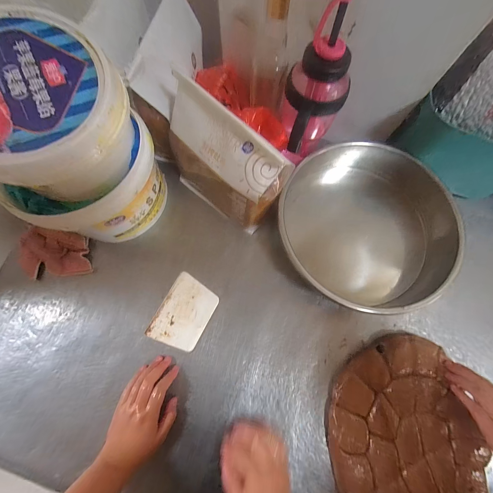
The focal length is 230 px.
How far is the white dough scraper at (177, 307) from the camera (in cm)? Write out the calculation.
Endpoints: (201, 283), (166, 344)
Real size ≈ 13.3 cm
Apparent size = √((201 - 166)² + (344 - 283)²) = 70 px
Depth = focal length · real size / apparent size = 230 · 13.3 / 70 = 43.7 cm
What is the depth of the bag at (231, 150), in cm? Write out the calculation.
Endpoints: (173, 70), (293, 170)
Real size ≈ 27.6 cm
Apparent size = √((293 - 173)² + (170 - 70)²) = 156 px
Depth = focal length · real size / apparent size = 230 · 27.6 / 156 = 40.7 cm
